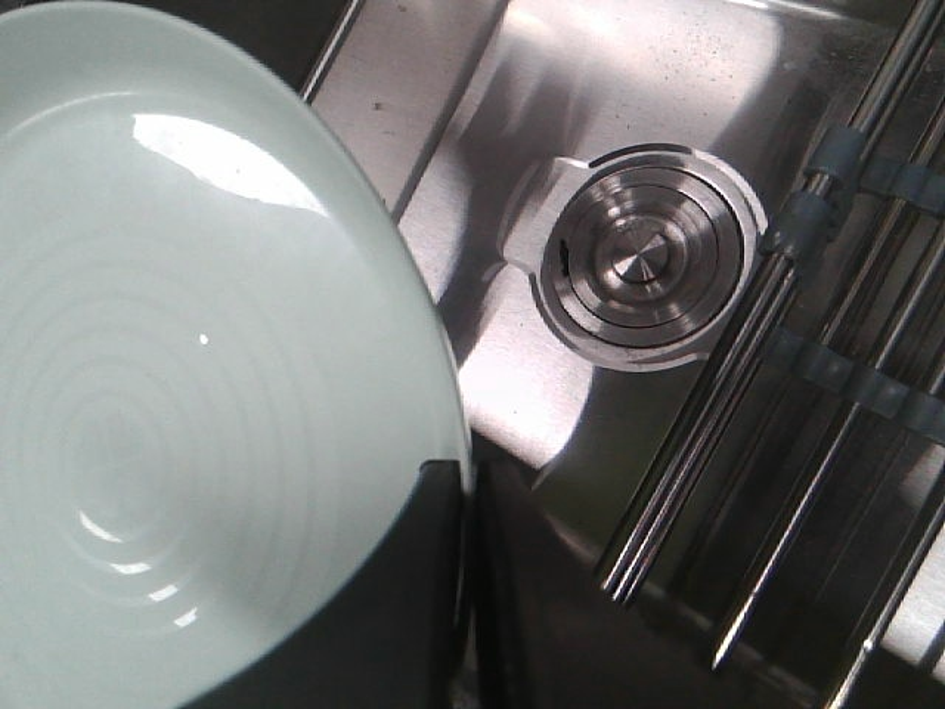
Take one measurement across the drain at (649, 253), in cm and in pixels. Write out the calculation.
Physical span: about 13.9 cm
Edges: (594, 360), (702, 154)
Span in the image = sqrt((702 - 594)^2 + (360 - 154)^2) = 233 px
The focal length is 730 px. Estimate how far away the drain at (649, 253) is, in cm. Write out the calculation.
Depth = focal length * physical span / span in the image = 730 * 13.9 / 233 = 43.5 cm
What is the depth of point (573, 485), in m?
0.417
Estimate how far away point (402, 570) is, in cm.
8.2
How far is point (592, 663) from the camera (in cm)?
6.5
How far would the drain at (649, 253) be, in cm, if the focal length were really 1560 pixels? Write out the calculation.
Depth = focal length * physical span / span in the image = 1560 * 13.9 / 233 = 93.1 cm
